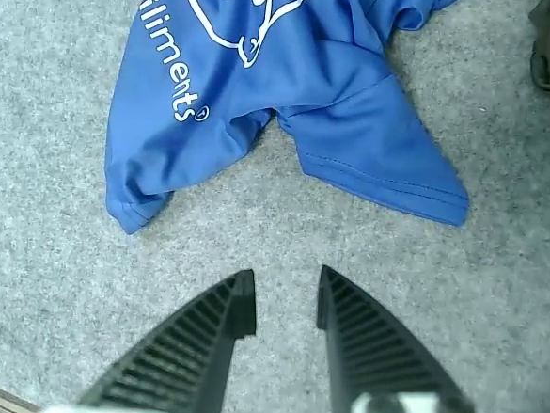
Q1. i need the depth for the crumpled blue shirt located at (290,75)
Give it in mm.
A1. 234 millimetres

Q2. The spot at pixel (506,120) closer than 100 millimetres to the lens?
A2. No

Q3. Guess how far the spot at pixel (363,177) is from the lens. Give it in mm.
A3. 263 millimetres

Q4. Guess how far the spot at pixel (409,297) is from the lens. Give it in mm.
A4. 267 millimetres

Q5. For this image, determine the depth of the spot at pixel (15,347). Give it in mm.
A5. 353 millimetres

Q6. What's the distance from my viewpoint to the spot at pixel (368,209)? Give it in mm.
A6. 276 millimetres

